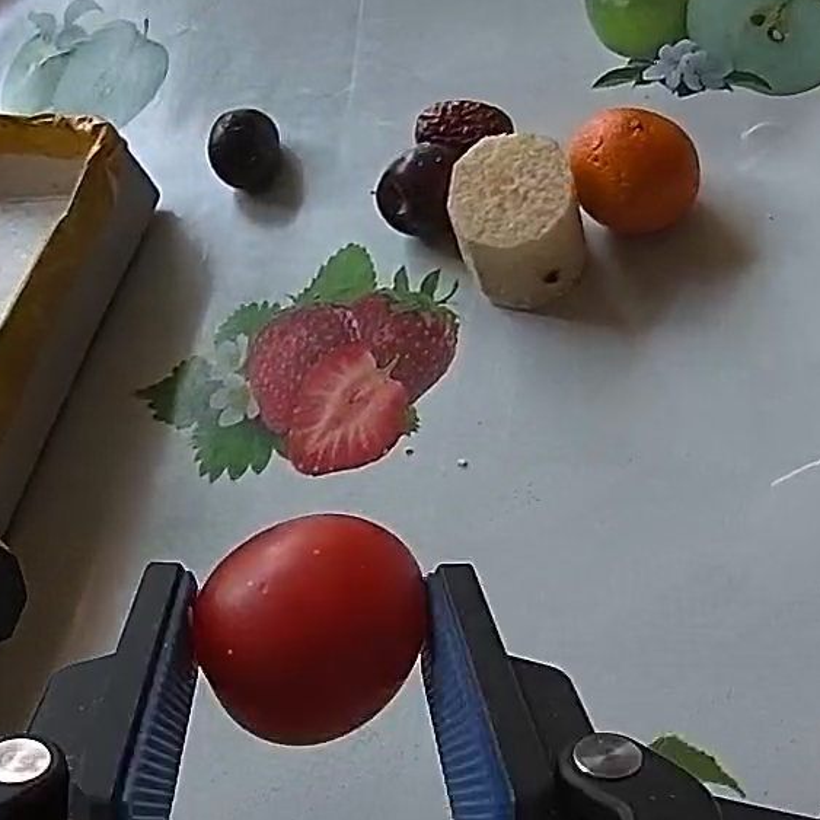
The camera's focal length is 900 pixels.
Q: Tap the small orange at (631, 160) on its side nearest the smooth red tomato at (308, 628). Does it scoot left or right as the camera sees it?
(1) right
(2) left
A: 1
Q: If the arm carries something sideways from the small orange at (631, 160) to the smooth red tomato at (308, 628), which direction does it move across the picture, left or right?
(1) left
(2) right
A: 1
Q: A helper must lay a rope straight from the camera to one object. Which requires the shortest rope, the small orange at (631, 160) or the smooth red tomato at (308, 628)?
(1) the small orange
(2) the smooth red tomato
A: 2
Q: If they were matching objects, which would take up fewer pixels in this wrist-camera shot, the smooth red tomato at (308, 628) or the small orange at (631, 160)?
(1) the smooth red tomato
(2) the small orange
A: 2
